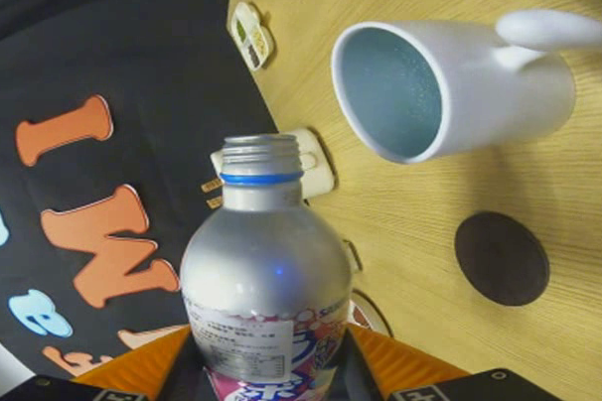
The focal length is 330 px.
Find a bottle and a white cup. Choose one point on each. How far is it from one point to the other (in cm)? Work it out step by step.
Bottle: pixel (266, 275), depth ~ 9.2 cm
White cup: pixel (452, 86), depth ~ 8.8 cm
Difference across the image ~ 9.5 cm
Depth difference = 9.2 - 8.8 = 0.4 cm
Total distance = sqrt(difference across the image**2 + depth difference**2) = sqrt(9.5**2 + 0.4**2) = 9.5 cm
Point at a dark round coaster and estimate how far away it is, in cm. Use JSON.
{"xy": [501, 255], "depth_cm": 18.7}
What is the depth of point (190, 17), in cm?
61.0
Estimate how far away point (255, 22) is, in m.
0.37
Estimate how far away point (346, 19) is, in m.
0.22
